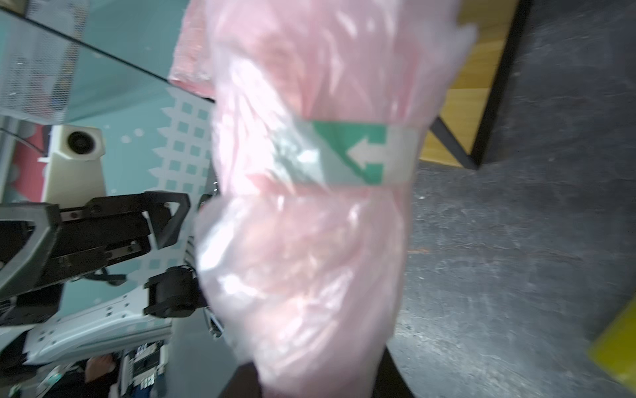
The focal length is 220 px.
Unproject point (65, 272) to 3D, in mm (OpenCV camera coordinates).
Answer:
(-220, 66, 198)

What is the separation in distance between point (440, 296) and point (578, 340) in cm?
9.4

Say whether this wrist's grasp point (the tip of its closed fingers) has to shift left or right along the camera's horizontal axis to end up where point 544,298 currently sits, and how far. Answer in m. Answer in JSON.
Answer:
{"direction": "right", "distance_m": 0.190}

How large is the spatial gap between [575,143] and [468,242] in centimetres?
11.2

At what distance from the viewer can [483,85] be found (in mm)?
234

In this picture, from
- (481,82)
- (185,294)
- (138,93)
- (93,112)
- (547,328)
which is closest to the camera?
(547,328)

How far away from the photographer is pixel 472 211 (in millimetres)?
226

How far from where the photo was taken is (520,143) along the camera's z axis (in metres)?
0.209

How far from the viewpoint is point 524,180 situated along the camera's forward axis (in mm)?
203

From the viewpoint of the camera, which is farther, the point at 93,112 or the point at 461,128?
the point at 93,112

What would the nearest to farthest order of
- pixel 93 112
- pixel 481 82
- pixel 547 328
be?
pixel 547 328 → pixel 481 82 → pixel 93 112

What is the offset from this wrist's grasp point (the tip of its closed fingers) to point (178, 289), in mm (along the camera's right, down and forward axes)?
(-262, 124, 336)

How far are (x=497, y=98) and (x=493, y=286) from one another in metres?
0.173

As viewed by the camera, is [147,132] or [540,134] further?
[147,132]

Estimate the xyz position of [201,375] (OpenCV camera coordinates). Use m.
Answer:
(-0.280, 0.427, 0.557)

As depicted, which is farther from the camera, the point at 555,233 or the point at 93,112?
the point at 93,112

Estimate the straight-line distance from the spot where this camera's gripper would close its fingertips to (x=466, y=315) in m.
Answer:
0.202

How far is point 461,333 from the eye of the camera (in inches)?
8.56

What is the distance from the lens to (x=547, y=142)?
0.196 metres

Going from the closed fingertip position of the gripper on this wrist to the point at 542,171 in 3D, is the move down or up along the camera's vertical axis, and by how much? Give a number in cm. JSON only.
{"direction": "up", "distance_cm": 6.8}

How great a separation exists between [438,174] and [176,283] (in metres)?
0.485

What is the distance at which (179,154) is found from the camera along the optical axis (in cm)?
73.5

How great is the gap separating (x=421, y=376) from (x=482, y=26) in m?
0.357

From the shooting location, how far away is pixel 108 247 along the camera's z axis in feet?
0.764

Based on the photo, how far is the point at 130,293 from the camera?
0.437 meters

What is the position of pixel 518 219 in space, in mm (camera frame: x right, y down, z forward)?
(187, 23, 202)

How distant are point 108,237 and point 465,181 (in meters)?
0.381
